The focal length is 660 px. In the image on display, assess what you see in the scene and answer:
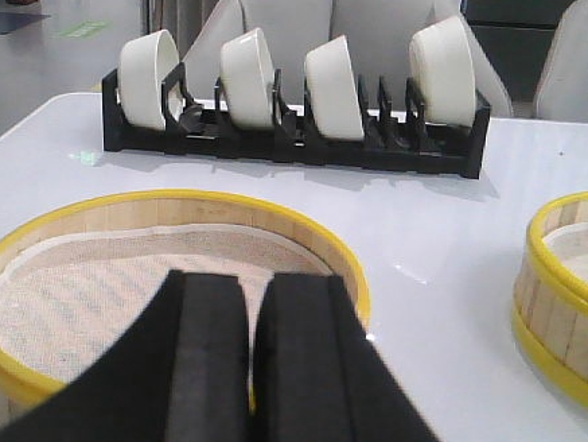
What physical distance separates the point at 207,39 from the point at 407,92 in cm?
33.5

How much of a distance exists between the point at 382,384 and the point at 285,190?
561mm

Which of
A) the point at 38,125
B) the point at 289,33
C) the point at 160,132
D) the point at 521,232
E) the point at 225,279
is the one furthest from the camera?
the point at 289,33

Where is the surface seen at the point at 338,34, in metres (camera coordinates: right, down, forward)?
(0.070, -0.294, 1.030)

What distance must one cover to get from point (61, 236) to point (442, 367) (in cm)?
26.0

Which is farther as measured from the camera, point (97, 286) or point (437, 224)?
point (437, 224)

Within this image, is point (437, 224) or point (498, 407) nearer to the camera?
point (498, 407)

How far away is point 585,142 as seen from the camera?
2.738ft

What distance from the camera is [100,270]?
443 millimetres

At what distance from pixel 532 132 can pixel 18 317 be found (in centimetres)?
68.3

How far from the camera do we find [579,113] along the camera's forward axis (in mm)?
981

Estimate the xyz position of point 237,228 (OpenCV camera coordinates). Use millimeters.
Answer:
(-41, 5, 474)

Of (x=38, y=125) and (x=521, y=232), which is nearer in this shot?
(x=521, y=232)

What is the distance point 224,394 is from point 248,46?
65.1 centimetres

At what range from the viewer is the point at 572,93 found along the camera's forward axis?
97.8 centimetres

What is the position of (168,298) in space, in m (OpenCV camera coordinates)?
(-0.020, 0.012, 0.104)

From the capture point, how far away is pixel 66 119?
79.8cm

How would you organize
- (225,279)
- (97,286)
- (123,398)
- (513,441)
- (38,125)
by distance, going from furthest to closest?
(38,125) > (97,286) > (513,441) > (225,279) > (123,398)

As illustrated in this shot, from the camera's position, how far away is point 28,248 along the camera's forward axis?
0.416 metres

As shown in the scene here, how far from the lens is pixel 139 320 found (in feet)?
0.319

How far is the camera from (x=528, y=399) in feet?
1.319

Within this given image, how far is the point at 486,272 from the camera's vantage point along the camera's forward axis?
53.1 centimetres

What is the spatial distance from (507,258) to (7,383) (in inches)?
15.77
